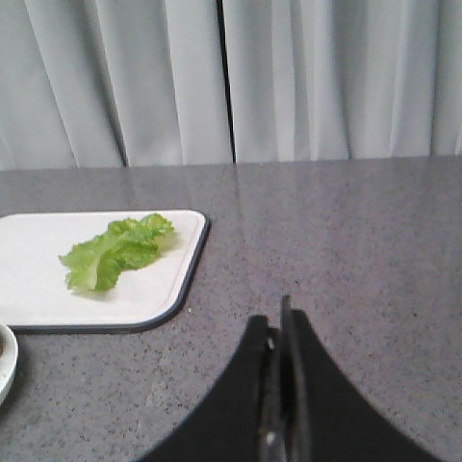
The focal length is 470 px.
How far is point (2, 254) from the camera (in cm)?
58.9
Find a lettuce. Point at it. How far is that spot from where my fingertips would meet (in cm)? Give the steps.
Where the fingertips would meet: pixel (281, 349), depth ≈ 11.7 cm
Lettuce: pixel (117, 252), depth ≈ 55.3 cm
Ahead = object depth − fingertip depth = 55.3 − 11.7 = 43.6 cm
Right of the fingertips ≈ -17.9 cm
Down from the fingertips ≈ 0.6 cm
Total distance = √(ahead² + right² + down²) = √(43.6² + (-17.9)² + 0.6²) = 47.1 cm
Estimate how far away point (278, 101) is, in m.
0.774
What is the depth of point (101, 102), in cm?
78.7
